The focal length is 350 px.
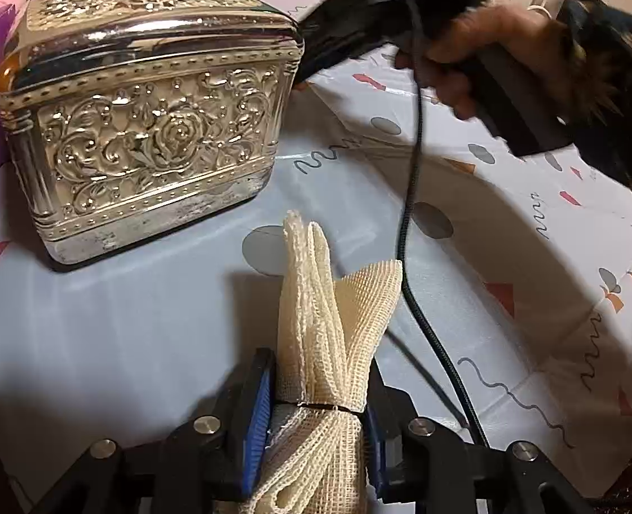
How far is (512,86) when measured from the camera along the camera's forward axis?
0.504ft

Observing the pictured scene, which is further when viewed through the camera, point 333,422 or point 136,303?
point 136,303

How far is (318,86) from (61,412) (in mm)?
314

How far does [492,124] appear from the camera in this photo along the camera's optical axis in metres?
0.18

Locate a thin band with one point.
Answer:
[321,407]

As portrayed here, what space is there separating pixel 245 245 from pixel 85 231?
0.244 ft

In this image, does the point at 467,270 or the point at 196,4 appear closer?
the point at 196,4

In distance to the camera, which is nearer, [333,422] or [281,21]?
[333,422]

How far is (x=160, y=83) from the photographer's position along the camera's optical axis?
96mm

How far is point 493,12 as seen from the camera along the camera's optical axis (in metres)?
0.13

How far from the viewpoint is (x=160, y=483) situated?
0.168 feet

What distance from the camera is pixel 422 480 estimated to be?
0.06m

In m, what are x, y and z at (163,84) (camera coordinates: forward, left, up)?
(0.098, 0.050, 0.058)

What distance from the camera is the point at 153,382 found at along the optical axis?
0.363 ft

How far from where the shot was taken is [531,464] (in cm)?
5.4

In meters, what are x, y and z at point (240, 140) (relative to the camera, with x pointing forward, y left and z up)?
(0.140, 0.032, 0.050)

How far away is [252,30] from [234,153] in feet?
0.18

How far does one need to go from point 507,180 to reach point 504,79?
0.14 metres
